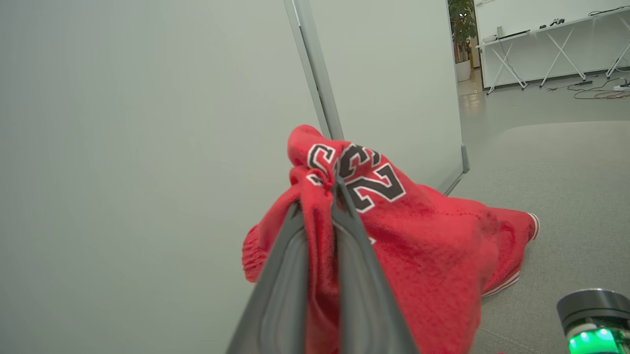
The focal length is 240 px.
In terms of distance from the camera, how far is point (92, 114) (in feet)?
1.15

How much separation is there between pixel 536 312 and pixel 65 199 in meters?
0.75

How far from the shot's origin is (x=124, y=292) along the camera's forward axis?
402mm

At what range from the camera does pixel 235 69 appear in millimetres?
499

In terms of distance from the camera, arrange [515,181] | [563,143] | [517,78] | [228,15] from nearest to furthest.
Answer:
[228,15]
[515,181]
[563,143]
[517,78]

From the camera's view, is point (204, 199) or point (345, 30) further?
point (345, 30)

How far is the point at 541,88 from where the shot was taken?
10.169 ft

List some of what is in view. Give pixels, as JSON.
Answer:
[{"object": "printed numbers", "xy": [363, 177]}]

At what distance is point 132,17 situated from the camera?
0.37 m

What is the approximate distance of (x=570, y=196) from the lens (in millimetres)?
542

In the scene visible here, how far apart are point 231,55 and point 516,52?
4310 mm

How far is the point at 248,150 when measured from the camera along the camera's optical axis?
540 millimetres

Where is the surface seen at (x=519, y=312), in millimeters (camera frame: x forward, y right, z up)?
(369, 330, -233)

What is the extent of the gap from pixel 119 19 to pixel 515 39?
4443 millimetres

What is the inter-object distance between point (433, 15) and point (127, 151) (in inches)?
50.89

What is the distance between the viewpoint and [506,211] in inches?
17.83

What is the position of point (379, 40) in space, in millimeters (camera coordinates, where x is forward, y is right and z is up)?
(828, 221, 450)

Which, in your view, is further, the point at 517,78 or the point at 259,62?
the point at 517,78
